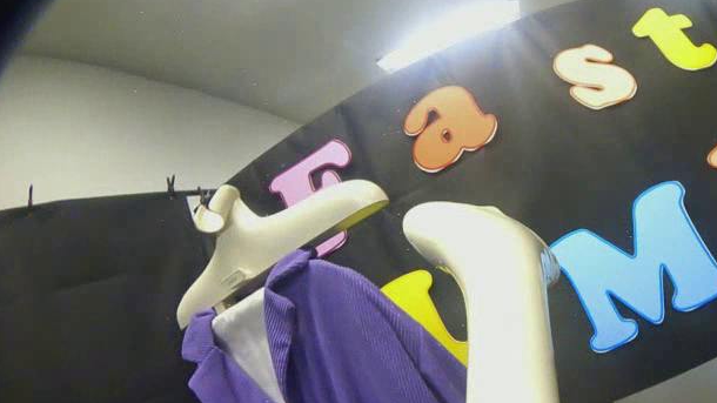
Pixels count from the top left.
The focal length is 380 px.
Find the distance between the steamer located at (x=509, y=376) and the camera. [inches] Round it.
approximately 4 inches
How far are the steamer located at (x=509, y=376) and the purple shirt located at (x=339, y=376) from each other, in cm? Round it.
approximately 27 centimeters
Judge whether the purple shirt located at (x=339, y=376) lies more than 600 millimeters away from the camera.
no
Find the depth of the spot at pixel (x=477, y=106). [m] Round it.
approximately 0.96 meters
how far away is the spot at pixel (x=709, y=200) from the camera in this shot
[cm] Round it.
approximately 57 centimeters
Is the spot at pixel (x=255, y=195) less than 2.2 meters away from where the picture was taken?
yes
